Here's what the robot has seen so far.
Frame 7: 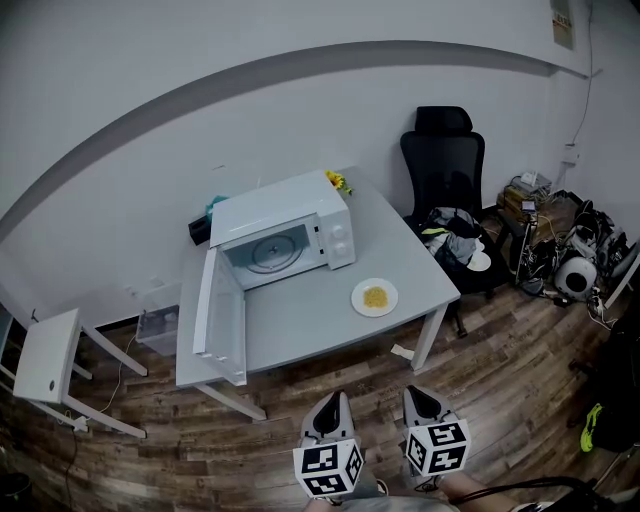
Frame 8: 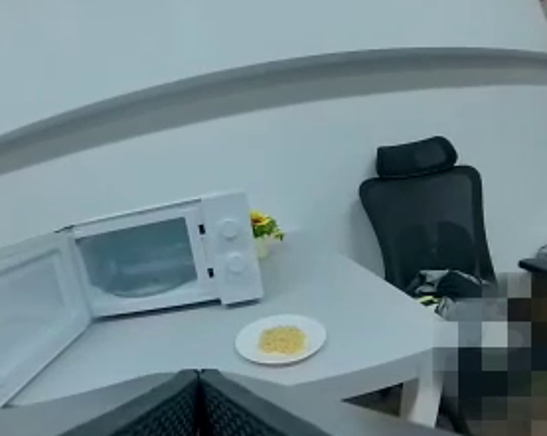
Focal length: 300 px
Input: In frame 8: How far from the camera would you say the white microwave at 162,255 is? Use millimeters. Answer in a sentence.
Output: That's 683 mm.
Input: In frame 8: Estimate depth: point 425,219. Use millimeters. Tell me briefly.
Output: About 1221 mm from the camera.
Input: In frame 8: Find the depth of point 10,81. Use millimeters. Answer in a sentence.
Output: I'd say 952 mm.
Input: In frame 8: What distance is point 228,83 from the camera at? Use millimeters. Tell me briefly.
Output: 1267 mm or so.
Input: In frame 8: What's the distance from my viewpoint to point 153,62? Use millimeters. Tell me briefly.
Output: Maybe 1065 mm.
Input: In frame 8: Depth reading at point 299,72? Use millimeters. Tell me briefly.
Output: 1312 mm from the camera.
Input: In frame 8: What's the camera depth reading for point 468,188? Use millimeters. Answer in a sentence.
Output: The camera is 1226 mm from point 468,188.
